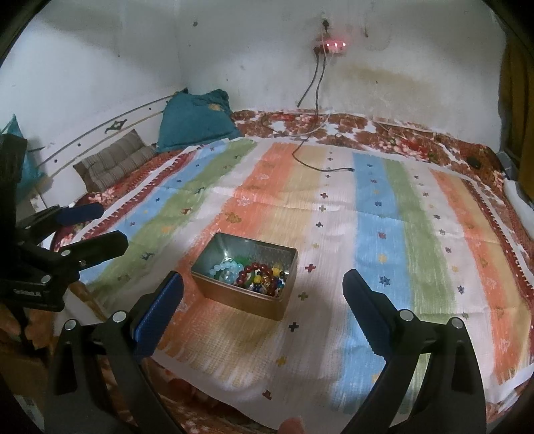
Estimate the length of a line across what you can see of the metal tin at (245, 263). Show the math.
True size ≈ 11.1 cm
Endpoints: (233, 307), (253, 239)
Apparent size = sqrt((253 - 233)^2 + (307 - 239)^2) = 71 px
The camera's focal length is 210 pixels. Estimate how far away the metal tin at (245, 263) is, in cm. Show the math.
Depth = focal length * true size / apparent size = 210 * 11.1 / 71 = 32.8 cm
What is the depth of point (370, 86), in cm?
79.3
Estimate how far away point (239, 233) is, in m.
0.42
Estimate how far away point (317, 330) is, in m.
0.25
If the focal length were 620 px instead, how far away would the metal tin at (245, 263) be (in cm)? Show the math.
Depth = focal length * true size / apparent size = 620 * 11.1 / 71 = 96.9 cm
